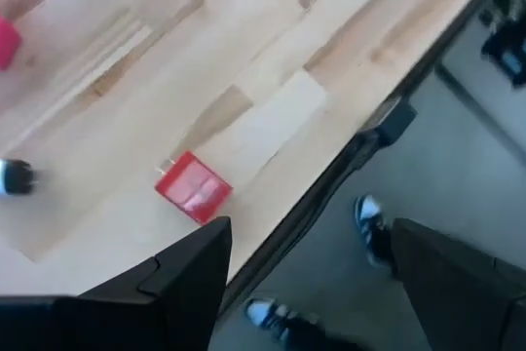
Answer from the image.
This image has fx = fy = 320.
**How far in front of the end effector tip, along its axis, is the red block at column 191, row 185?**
167 mm

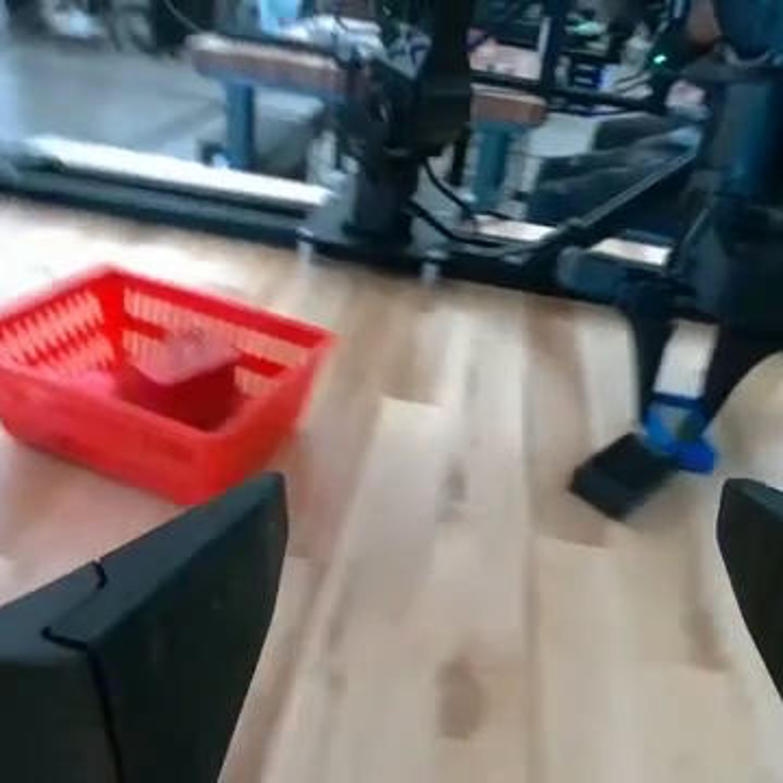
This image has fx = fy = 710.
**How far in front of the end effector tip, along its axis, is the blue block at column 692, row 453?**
286 mm

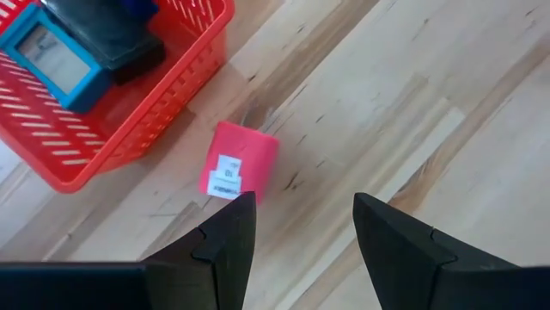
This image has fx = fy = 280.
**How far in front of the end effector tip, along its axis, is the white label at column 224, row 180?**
26 mm

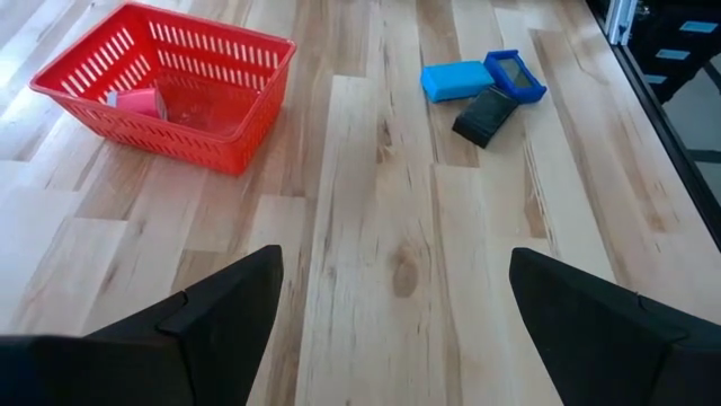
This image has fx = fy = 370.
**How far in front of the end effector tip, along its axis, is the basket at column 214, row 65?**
245 mm

